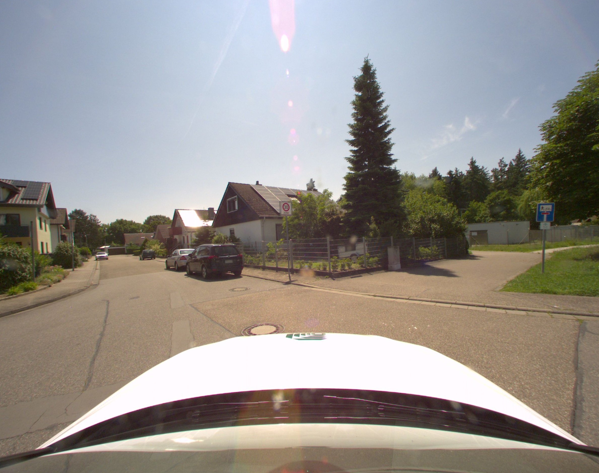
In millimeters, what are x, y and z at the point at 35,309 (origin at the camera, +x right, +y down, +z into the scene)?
(-7690, 2109, 7165)

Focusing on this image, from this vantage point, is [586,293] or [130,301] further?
[130,301]

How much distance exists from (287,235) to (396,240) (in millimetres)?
8747

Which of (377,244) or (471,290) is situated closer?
(471,290)

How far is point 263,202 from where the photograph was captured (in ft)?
71.1

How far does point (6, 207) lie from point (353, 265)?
34.0 m

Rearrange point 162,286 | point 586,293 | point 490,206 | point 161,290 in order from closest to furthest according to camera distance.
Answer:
point 586,293 < point 161,290 < point 162,286 < point 490,206

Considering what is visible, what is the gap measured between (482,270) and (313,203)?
1184cm

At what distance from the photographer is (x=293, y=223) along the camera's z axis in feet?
64.6

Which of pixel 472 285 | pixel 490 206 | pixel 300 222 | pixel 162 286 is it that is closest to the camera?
pixel 472 285

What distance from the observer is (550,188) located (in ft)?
42.5

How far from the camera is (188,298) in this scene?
7.26 metres

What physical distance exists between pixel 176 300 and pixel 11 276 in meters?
8.56

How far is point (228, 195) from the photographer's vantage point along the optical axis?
23.8 meters

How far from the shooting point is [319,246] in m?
18.3

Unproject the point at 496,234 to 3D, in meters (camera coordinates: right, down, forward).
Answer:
(33.90, -0.27, 41.44)

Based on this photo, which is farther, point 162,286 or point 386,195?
point 386,195

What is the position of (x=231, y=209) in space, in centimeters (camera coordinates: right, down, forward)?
(-684, -270, 2441)

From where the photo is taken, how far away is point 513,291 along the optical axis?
20.7 feet

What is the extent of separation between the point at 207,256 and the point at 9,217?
27.8 m

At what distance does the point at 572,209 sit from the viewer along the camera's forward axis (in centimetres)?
1270

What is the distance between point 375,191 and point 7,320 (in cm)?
1677

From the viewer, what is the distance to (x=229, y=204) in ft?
79.7
